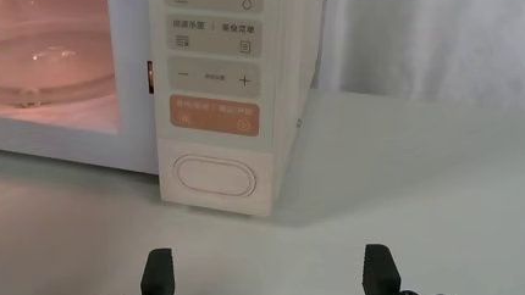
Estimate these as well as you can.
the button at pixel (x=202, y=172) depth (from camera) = 326 mm
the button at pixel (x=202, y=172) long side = 55 mm
